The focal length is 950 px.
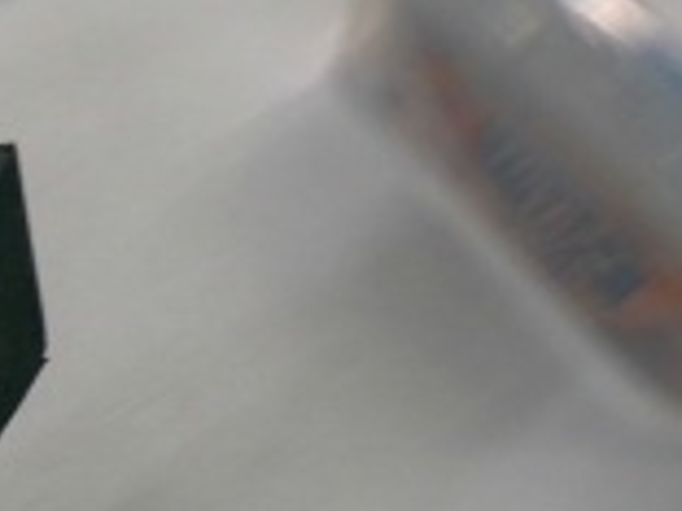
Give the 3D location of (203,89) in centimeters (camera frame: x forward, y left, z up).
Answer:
(18.6, 2.7, 3.3)

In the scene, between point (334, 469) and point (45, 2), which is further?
point (45, 2)

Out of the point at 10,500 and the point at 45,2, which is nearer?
the point at 10,500

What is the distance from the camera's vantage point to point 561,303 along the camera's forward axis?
176mm

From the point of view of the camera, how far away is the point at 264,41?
0.193m

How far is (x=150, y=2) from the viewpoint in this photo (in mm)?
193

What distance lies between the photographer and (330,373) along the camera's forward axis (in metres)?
0.164

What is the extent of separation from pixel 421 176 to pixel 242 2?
54 mm

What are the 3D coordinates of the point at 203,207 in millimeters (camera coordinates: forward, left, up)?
(174, 25, 9)

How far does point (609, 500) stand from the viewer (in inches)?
6.35

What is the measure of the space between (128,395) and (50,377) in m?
0.013

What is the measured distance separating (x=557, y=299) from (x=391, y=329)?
3.3cm

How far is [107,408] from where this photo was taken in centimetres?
15.5

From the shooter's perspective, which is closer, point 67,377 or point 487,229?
point 67,377

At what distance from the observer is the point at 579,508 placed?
0.160 metres

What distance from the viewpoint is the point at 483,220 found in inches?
7.16

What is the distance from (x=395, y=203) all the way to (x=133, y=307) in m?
0.053

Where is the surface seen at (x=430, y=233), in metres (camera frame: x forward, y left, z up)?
(0.179, -0.017, 0.004)

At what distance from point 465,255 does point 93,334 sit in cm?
6.8

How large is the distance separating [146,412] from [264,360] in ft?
0.070

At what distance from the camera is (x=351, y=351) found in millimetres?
166
